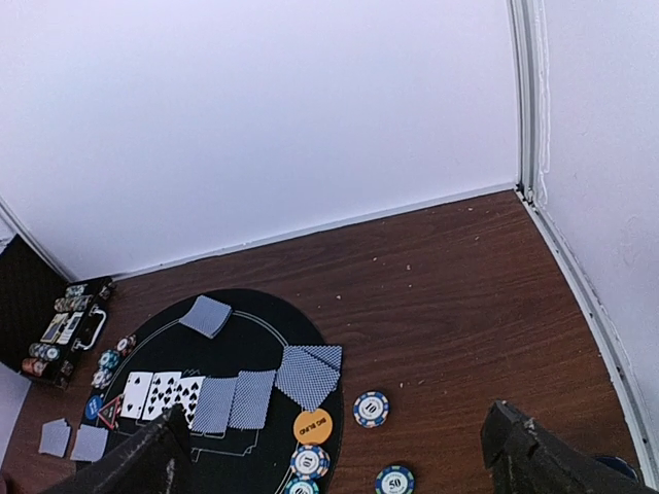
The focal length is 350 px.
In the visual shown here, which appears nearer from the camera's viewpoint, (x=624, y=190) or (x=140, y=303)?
(x=624, y=190)

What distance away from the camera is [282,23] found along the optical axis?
41.1 centimetres

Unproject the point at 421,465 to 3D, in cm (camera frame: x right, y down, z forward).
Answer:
(9.1, 23.2, 30.8)

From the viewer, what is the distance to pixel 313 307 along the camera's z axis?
0.515 metres

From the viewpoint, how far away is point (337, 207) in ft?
2.070

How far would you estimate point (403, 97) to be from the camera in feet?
1.593

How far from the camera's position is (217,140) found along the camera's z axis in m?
0.539

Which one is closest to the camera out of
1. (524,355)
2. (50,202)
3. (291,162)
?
(524,355)

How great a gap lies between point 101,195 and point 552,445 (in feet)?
2.568

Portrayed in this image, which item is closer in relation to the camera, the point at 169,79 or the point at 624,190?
the point at 624,190

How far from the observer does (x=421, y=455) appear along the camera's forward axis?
1.038ft

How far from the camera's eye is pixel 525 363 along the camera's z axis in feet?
1.146

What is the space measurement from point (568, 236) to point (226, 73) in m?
0.570

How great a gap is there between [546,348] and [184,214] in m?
0.648

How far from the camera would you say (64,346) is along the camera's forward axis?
0.603 meters

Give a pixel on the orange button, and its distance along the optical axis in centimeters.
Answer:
(312, 424), 37.4 centimeters

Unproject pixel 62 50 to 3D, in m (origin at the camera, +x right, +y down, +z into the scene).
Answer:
(-0.459, -0.326, 0.400)

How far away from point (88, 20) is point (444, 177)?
658mm
